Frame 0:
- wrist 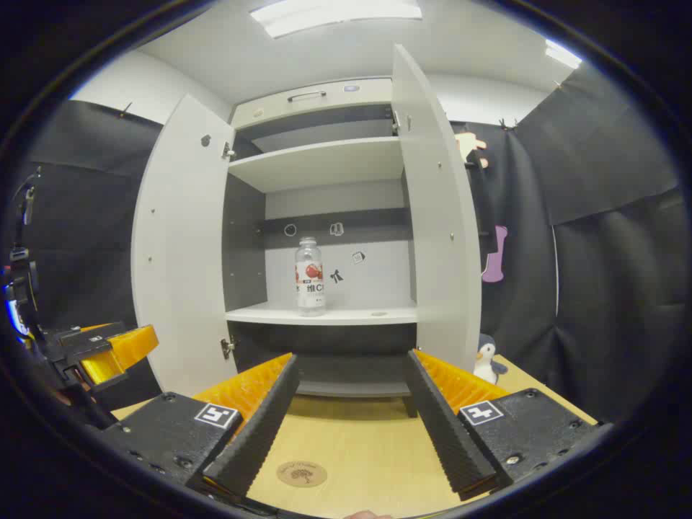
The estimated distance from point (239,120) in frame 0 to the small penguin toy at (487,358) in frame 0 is 0.966 m.
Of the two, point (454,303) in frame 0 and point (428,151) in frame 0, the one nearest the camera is point (454,303) in frame 0.
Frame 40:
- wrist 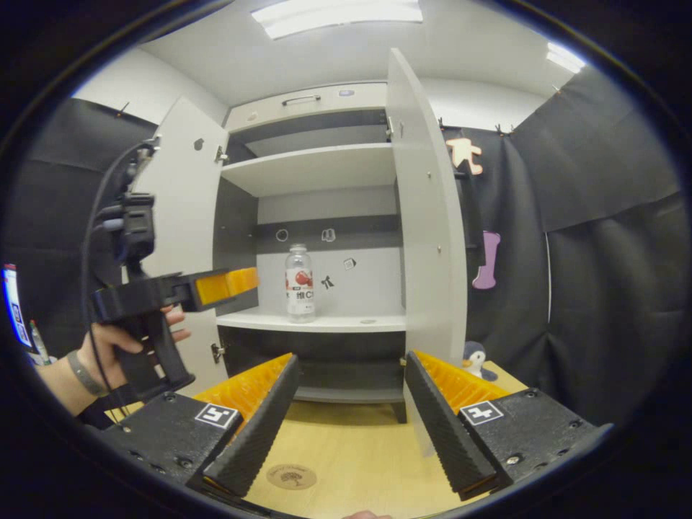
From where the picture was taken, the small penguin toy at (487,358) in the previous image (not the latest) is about 0.425 m away.
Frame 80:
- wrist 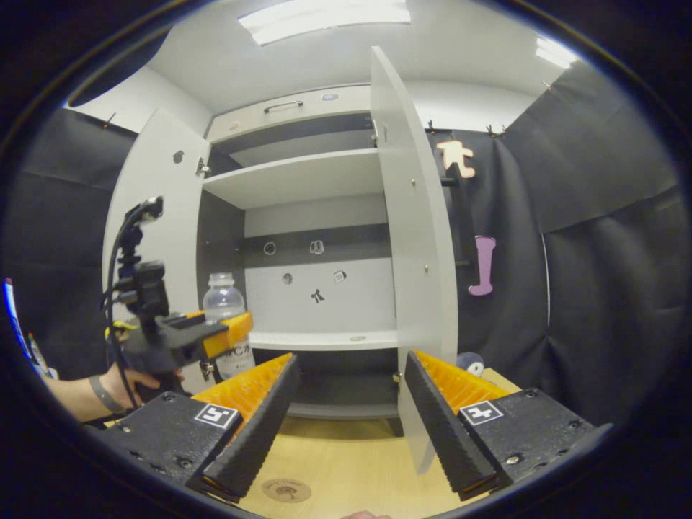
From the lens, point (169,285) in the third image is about 0.375 m away.
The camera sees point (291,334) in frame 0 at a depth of 0.811 m.
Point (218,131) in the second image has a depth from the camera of 0.456 m.
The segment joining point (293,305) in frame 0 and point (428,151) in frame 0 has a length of 0.684 m.
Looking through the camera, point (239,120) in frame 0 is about 0.499 m away.
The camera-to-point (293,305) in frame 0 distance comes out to 0.775 m.
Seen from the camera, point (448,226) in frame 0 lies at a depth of 0.231 m.
